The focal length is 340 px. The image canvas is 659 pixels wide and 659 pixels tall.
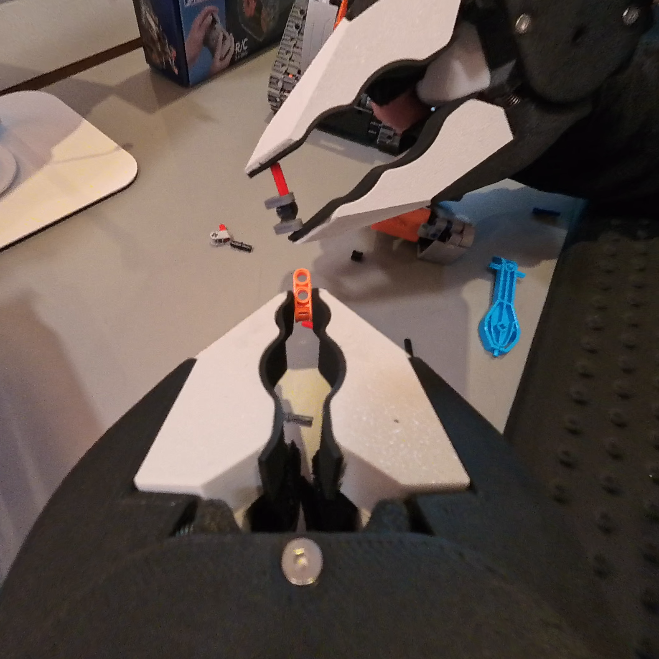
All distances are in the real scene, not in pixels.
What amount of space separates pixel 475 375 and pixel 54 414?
10.28 inches

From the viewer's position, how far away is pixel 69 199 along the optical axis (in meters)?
0.246

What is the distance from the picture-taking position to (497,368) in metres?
0.246

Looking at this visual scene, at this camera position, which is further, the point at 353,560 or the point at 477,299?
the point at 477,299

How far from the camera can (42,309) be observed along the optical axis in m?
0.204

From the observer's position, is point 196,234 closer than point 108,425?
No

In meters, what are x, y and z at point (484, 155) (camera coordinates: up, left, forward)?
(0.074, -0.065, 0.149)

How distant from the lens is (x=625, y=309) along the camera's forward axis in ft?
0.876

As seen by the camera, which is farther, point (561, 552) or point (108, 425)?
point (108, 425)

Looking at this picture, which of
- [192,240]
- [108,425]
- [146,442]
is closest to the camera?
[146,442]

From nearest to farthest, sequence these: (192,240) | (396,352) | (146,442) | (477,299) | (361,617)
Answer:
1. (361,617)
2. (146,442)
3. (396,352)
4. (192,240)
5. (477,299)

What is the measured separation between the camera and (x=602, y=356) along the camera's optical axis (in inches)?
9.48

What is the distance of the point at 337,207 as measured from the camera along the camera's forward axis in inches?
5.77

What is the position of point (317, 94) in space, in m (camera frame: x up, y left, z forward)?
(0.090, 0.005, 0.128)

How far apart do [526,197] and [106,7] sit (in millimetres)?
557

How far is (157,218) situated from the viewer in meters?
0.256

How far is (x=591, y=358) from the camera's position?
0.784ft

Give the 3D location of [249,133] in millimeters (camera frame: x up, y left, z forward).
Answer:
(194, 81, 329)

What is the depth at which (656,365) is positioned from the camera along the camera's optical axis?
9.64 inches

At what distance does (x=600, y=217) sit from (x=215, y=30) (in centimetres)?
41.6

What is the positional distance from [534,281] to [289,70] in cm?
29.2

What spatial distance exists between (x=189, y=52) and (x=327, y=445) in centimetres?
41.8
